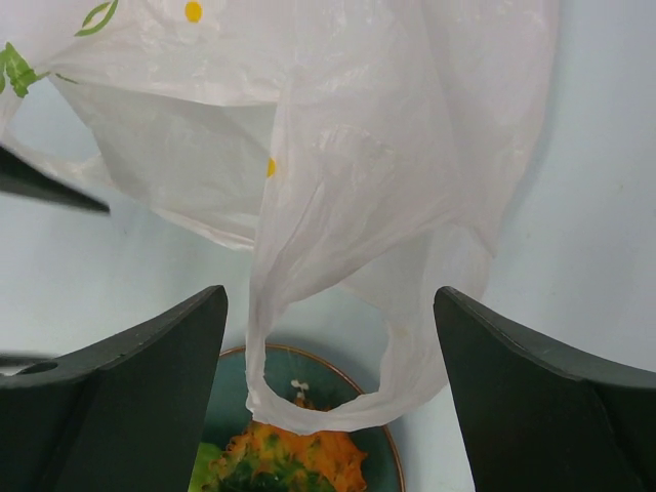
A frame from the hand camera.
pixel (373,330)/pixel (45,84) closer to camera - Pixel (373,330).
pixel (623,96) distance from pixel (41,274) - 23 in.
distance pixel (373,330) to pixel (144,424) - 10 in.
sensor-to-pixel (179,228) distance - 15 in.
measured depth of pixel (144,424) - 3 in.
camera-to-pixel (623,96) distance - 12 in.
distance from camera to pixel (499,406) - 4 in.
camera-to-pixel (41,274) distance - 17 in.
